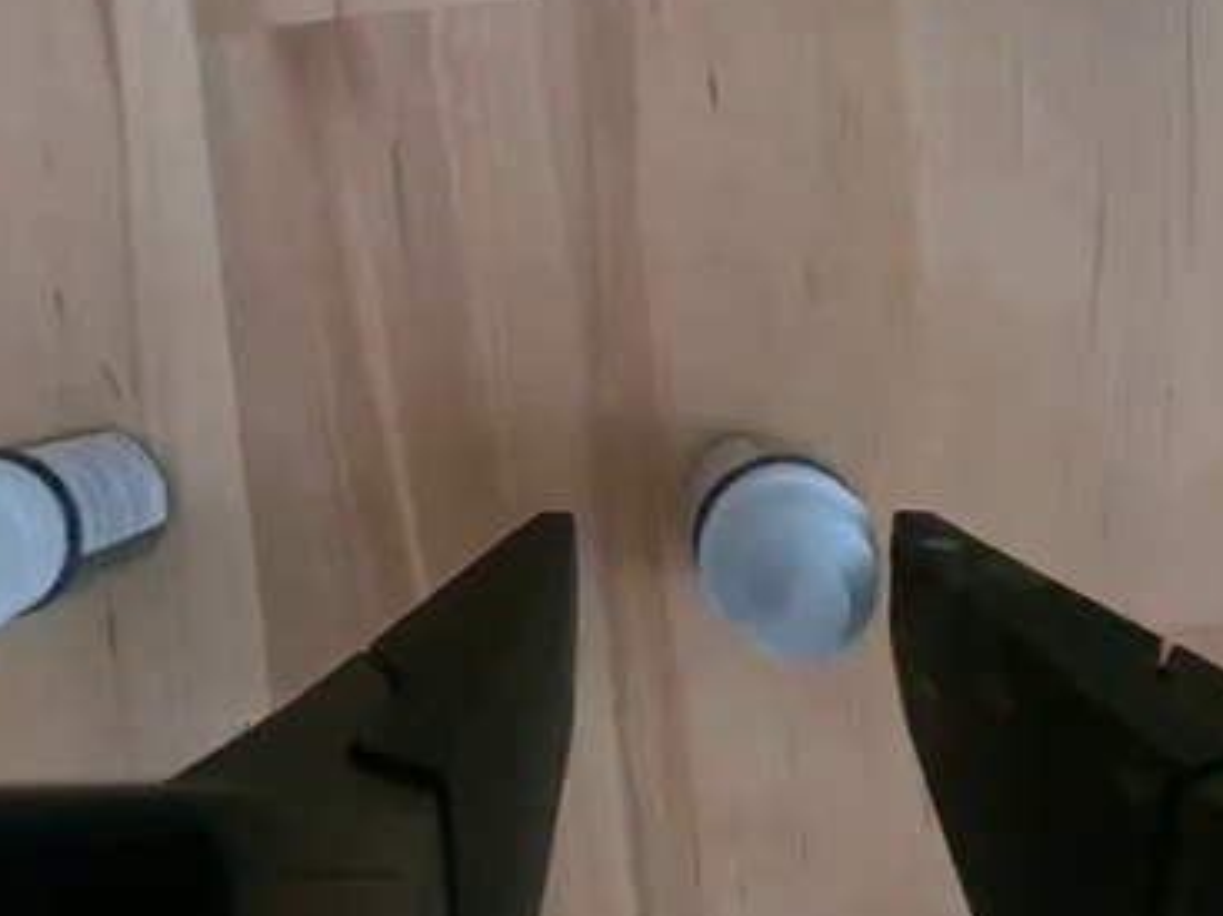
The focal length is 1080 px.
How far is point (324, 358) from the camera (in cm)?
13.8
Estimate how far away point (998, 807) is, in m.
0.080
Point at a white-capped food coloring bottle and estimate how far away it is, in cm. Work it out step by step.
Location: (781, 544)
Edge pixels: (784, 454), (784, 657)
Size in the image = 657 - 454 = 203 px
Real size ≈ 2.0 cm
Distance = focal length * real size / size in the image = 1080 * 2.0 / 203 = 10.6 cm
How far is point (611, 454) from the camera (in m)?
0.138
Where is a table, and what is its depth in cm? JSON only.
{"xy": [1158, 164], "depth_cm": 13.5}
